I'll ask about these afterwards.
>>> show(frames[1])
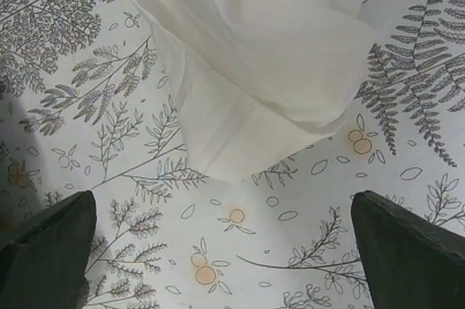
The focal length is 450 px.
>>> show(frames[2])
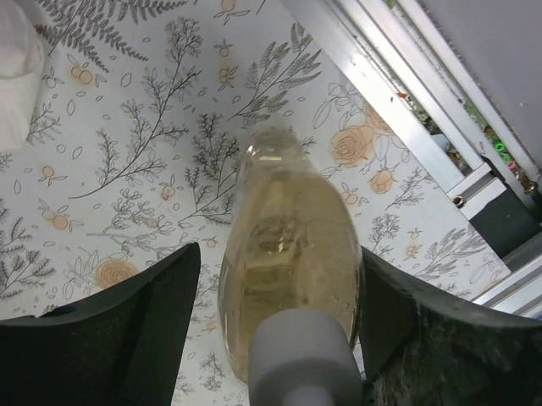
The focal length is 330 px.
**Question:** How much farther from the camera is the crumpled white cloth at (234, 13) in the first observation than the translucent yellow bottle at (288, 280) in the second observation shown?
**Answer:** 0.037m

